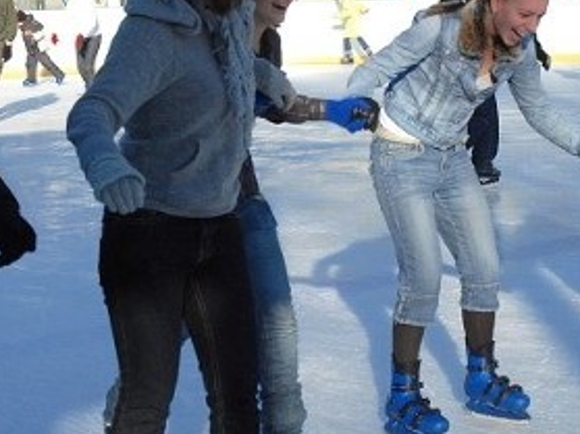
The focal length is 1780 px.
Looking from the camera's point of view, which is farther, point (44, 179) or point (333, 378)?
point (44, 179)

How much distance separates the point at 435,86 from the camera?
465 cm

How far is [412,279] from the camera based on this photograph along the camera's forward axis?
15.5 feet

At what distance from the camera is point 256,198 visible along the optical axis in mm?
4188

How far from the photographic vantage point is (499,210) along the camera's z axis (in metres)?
9.24

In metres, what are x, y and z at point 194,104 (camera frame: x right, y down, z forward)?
(-0.18, -0.21, 3.32)

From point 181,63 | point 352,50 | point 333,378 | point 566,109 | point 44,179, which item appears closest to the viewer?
point 181,63

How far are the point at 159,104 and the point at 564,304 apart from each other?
3653mm

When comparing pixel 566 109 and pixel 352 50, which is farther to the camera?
pixel 352 50

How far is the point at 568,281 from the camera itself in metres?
7.16

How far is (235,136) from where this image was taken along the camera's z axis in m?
3.44

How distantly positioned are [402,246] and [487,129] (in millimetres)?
5221

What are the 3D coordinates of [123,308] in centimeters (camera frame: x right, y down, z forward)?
(-31, 17, 331)

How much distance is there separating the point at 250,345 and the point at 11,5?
13521 millimetres

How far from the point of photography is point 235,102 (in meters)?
3.41

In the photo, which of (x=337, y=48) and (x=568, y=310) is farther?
(x=337, y=48)

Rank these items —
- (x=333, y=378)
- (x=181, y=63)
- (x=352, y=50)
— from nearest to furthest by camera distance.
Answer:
(x=181, y=63) → (x=333, y=378) → (x=352, y=50)

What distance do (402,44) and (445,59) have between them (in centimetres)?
12

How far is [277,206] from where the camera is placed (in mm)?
9662

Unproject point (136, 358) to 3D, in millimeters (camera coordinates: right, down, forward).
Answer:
(-285, 263, 3335)

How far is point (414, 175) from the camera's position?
466 cm

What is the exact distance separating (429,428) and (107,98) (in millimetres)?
1871

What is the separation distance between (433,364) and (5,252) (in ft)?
8.63
